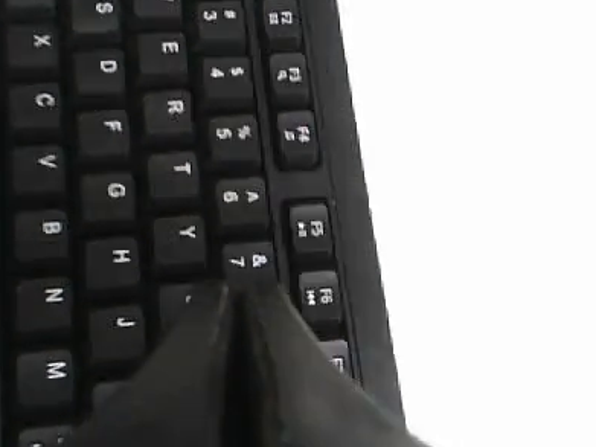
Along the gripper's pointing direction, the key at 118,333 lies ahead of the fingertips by 74 mm.
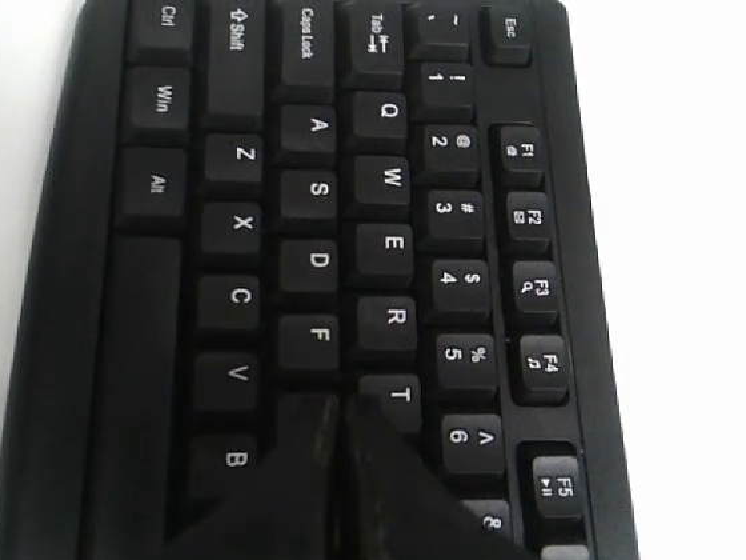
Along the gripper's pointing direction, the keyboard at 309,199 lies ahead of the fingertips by 64 mm.
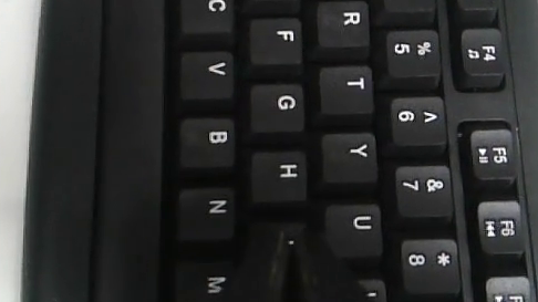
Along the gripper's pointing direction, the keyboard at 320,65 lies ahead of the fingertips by 50 mm.
